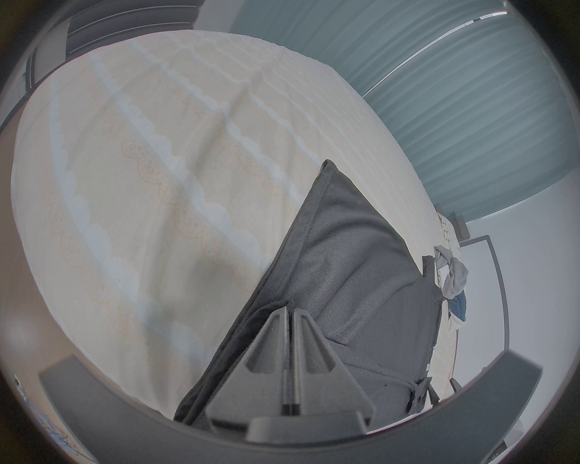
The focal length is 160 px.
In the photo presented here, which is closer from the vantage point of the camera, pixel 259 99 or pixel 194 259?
pixel 194 259

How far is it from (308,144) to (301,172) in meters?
0.062

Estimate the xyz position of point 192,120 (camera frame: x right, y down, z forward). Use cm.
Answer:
(-8.9, -10.3, 11.2)

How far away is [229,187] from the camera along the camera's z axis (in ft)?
0.389

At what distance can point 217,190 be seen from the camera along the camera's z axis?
0.366 ft

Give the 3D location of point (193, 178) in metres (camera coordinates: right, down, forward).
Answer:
(-0.070, -0.039, 0.101)

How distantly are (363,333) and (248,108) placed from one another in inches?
11.30

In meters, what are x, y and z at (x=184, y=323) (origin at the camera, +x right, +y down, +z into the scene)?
(-0.063, 0.056, 0.075)

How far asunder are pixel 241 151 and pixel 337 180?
0.125 m

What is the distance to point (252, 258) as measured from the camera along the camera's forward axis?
113 mm

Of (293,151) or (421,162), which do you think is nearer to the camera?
(293,151)

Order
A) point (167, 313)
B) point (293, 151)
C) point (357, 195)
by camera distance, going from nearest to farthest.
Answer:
point (167, 313)
point (293, 151)
point (357, 195)

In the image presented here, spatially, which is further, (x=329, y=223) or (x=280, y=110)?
(x=280, y=110)

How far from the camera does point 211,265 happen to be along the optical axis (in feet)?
0.313

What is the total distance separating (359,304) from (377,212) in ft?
0.491

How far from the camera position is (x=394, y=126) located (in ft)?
3.555

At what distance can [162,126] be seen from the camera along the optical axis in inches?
3.72

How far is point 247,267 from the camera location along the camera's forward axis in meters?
0.109

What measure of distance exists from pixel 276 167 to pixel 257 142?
3.5 cm

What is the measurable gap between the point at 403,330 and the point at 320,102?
0.472 meters

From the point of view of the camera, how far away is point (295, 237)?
13.5 centimetres

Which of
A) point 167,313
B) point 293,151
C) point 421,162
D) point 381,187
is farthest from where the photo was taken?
point 421,162

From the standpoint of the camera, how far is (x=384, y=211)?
0.276 m
